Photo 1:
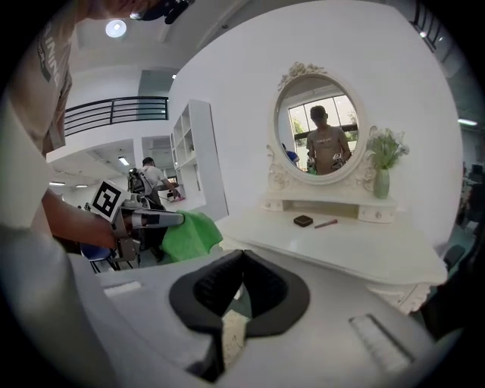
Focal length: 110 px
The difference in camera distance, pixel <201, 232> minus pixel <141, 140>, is -1789 mm.
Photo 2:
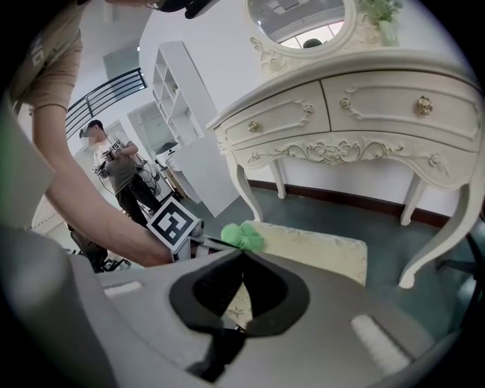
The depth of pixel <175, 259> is 145 mm.
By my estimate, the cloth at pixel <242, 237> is 281 mm from the camera.
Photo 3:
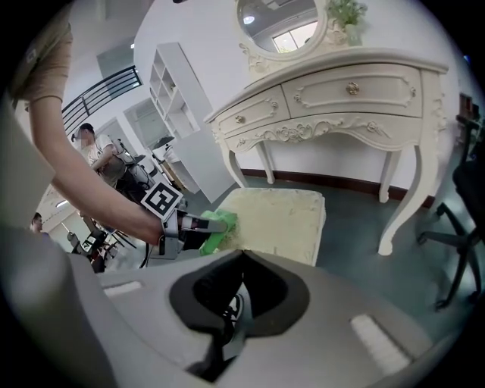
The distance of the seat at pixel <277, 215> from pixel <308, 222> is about 82 mm.
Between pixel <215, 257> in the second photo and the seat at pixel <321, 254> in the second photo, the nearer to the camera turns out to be pixel <215, 257> in the second photo.
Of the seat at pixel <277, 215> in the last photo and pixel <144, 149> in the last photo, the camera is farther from pixel <144, 149> in the last photo.
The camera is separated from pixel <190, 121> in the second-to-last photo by 1439 mm.
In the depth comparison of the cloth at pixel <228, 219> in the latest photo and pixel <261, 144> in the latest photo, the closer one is the cloth at pixel <228, 219> in the latest photo.
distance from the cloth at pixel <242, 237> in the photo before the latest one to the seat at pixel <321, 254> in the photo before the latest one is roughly 186 mm
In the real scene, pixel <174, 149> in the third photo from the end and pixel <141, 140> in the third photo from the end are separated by 1491 mm, point to point.
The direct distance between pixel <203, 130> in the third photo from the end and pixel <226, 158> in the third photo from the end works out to 416 mm.
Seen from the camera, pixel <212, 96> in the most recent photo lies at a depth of 954 mm.
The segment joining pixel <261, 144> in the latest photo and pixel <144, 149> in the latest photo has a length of 2919 mm.
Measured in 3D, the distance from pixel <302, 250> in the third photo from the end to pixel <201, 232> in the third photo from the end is 323 mm.
